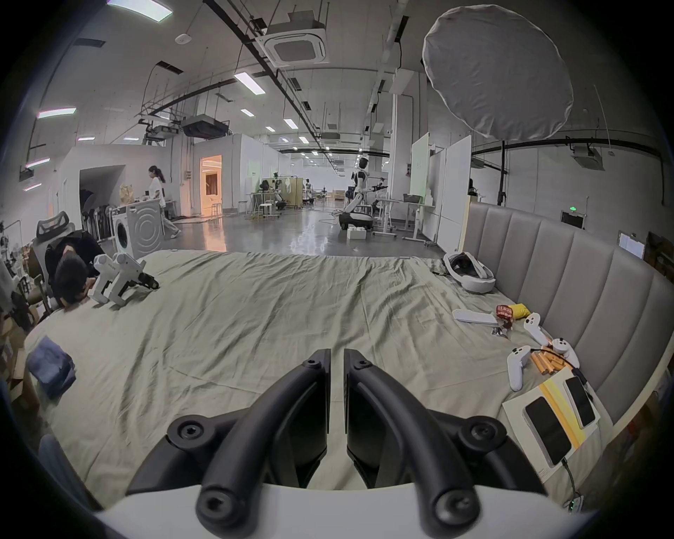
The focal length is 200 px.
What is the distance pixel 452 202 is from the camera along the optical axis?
8.419ft

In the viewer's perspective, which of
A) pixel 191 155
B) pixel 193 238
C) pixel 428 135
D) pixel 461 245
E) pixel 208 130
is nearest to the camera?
pixel 461 245

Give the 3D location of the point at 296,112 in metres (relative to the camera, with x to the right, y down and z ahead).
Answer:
(-1.408, -5.515, 5.507)

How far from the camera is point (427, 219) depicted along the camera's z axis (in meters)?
3.769

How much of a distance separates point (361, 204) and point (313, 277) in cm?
393.7

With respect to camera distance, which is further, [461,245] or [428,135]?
[428,135]

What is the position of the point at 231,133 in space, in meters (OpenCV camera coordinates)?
(-3.840, -4.959, 5.507)

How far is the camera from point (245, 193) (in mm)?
6247

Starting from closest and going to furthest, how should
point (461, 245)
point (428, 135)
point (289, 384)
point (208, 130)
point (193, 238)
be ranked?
point (289, 384), point (461, 245), point (428, 135), point (193, 238), point (208, 130)

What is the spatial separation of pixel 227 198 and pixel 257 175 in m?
1.419

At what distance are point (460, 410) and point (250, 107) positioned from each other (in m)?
8.193

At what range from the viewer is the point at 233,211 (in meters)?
6.216

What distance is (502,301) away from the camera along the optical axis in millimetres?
576

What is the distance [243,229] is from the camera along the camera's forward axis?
13.599 ft

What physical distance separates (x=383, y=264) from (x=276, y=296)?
0.520 m

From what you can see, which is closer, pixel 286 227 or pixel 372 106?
pixel 286 227

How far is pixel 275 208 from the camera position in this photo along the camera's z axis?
20.281 feet

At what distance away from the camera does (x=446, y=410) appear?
0.836 ft

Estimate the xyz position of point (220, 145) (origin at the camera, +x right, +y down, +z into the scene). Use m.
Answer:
(-4.162, -4.456, 5.421)

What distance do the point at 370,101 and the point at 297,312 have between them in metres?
7.367

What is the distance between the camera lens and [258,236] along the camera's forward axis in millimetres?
3620

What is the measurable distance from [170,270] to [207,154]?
748.5 centimetres
